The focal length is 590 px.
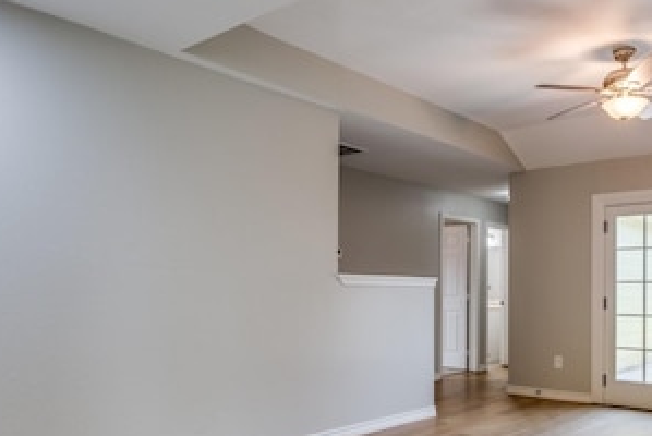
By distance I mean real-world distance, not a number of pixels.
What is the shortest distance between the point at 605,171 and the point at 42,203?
15.7 ft

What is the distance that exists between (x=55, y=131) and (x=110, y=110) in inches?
12.2

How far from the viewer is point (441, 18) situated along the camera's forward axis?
3.47m

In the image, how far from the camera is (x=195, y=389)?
3.45 m

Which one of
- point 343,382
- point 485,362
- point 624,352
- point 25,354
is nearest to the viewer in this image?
point 25,354

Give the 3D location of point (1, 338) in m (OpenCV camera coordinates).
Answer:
(-1.47, 0.57, 2.84)

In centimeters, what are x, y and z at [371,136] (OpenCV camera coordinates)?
(41, -65, 500)

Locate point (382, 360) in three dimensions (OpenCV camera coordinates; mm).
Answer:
(467, 1146, 4577)

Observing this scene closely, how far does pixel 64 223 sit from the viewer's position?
3105mm

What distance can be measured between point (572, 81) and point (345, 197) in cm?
276

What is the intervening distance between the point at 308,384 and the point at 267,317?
1.99 feet

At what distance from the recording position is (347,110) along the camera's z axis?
14.4 ft

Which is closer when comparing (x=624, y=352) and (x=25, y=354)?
(x=25, y=354)

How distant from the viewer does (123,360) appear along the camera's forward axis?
10.5 feet

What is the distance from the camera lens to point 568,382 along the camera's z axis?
5558 mm

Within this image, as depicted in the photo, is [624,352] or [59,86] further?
[624,352]

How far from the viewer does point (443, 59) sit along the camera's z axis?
13.3 feet

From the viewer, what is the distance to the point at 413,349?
487cm

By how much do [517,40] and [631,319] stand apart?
10.1ft

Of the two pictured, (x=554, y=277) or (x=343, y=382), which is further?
(x=554, y=277)

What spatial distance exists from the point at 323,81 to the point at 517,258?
3099 millimetres

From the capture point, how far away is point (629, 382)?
5.16 m

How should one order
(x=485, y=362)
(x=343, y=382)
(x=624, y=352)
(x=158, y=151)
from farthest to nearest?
(x=485, y=362) > (x=624, y=352) > (x=343, y=382) > (x=158, y=151)
